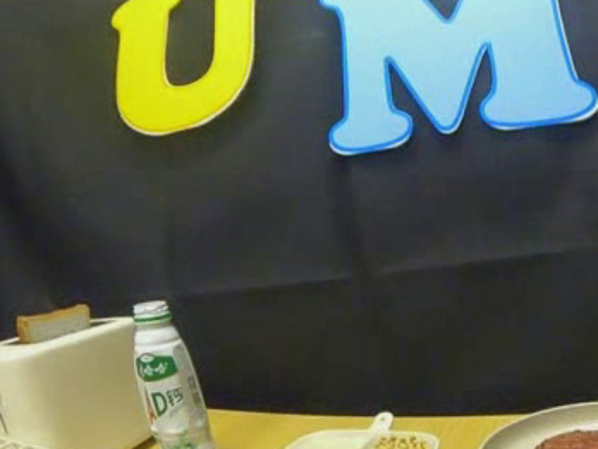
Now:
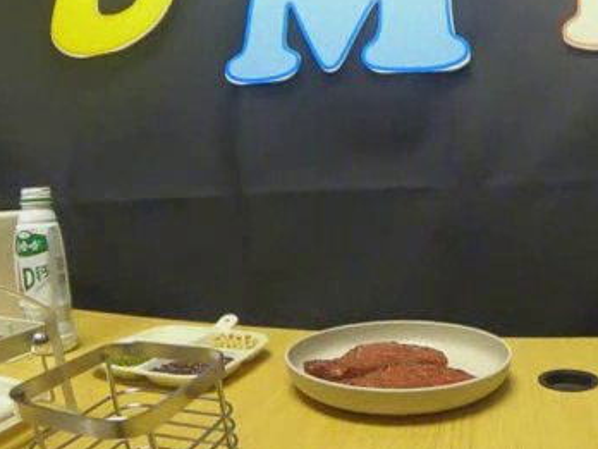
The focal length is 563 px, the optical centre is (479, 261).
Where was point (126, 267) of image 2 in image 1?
[249, 364]
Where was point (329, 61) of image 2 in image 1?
[445, 120]
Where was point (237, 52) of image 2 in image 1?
[339, 117]
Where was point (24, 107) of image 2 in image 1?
[103, 192]
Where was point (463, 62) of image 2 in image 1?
[592, 110]
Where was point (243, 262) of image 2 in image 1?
[380, 348]
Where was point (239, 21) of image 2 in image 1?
[334, 82]
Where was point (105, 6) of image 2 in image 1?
[175, 75]
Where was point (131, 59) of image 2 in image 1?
[217, 133]
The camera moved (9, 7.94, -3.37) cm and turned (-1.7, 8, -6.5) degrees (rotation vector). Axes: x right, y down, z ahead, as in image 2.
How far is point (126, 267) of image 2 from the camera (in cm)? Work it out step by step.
In image 1: (249, 364)
Lens distortion: too large to triangulate
Estimated depth: about 71.6 cm
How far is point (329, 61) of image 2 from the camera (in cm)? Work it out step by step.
In image 1: (445, 120)
Lens distortion: too large to triangulate
Estimated depth: about 69.6 cm
